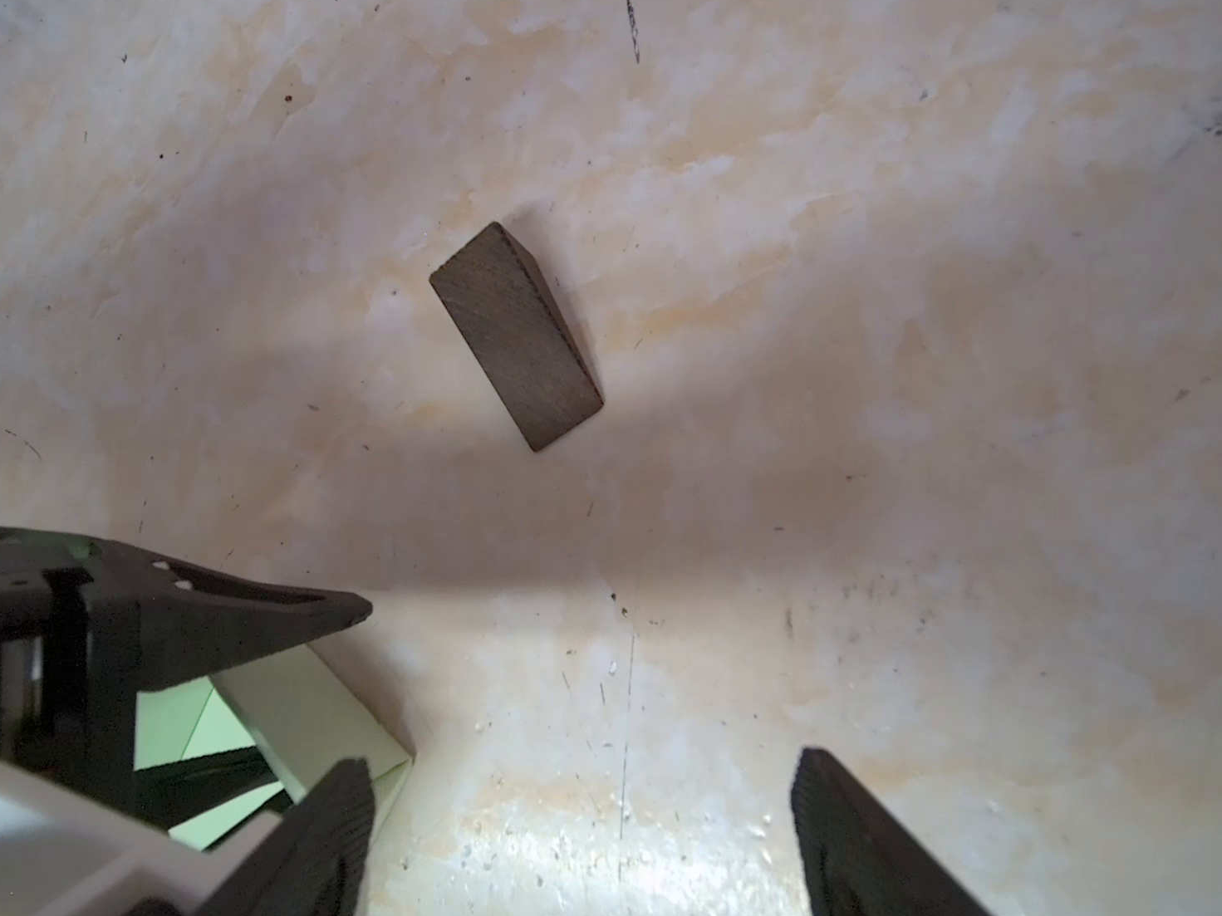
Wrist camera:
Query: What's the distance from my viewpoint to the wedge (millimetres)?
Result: 182
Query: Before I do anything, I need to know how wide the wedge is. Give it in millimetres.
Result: 32
